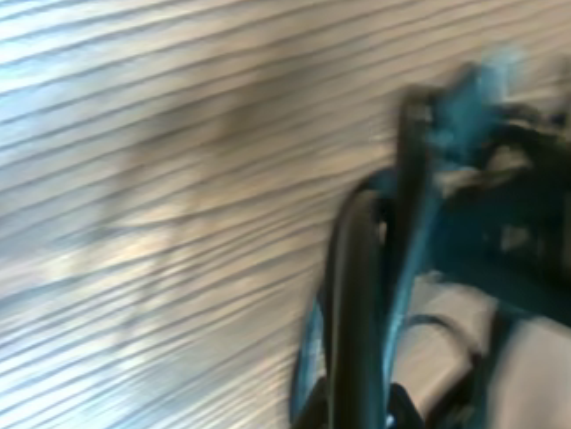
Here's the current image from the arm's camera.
How far into the scene is the spot at pixel <16, 208>, counting from the camera?
The image puts the spot at pixel <16, 208> at a depth of 19.5 centimeters.

How far into the scene is the spot at pixel <69, 99>, counting from the camera?
The image puts the spot at pixel <69, 99> at a depth of 20.1 centimeters.

How far into the scene is the spot at pixel <469, 261>, counting from the camera?
The image puts the spot at pixel <469, 261> at a depth of 15.1 centimeters.

How far into the scene is the spot at pixel <224, 264>, counting from the camera?
The image puts the spot at pixel <224, 264> at a depth of 24.7 centimeters.

How far into the scene is the spot at pixel <141, 220>, counting from the camera?
The image puts the spot at pixel <141, 220> at a depth of 22.2 centimeters.

How far into the scene is the spot at pixel <181, 213>, counting from the camera?
The image puts the spot at pixel <181, 213> at a depth of 23.2 centimeters.

